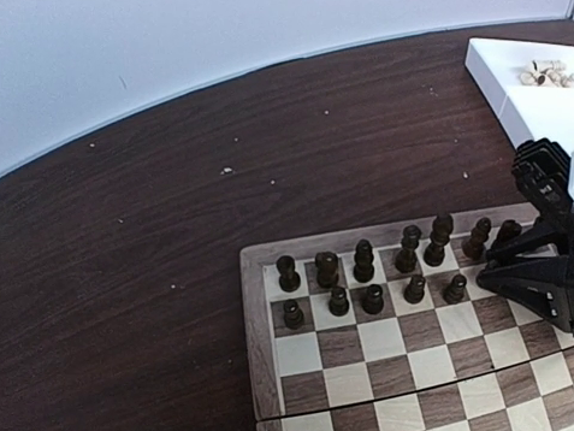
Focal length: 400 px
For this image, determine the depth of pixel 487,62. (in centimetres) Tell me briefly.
Maybe 44.9 cm.
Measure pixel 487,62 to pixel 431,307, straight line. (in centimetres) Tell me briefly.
That's roughly 34.7 cm.
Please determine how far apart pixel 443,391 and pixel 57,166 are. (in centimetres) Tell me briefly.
approx 52.0 cm
